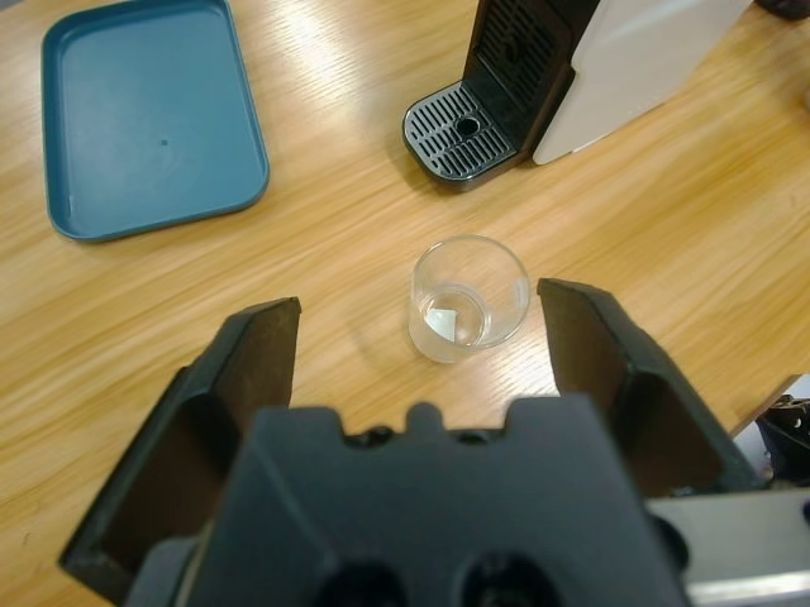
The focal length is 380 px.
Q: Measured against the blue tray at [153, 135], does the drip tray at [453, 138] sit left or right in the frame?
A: Right
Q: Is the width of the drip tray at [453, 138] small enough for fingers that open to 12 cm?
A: Yes
